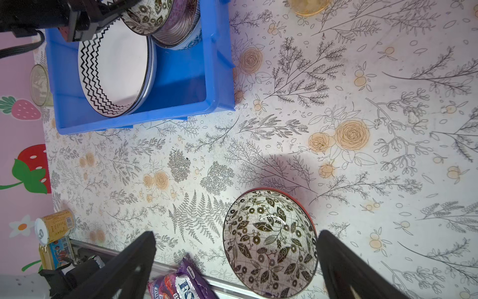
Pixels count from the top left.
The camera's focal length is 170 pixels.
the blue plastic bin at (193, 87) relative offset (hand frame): Left: 8 cm, up: 4 cm, forward: 26 cm.
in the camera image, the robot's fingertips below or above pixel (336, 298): Above.
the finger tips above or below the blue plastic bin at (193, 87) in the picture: Below.
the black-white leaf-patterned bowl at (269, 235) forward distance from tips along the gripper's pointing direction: 11 cm.
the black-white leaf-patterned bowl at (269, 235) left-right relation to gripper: Right.
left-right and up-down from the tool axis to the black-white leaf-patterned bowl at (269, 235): Right: 5 cm, down: 14 cm.
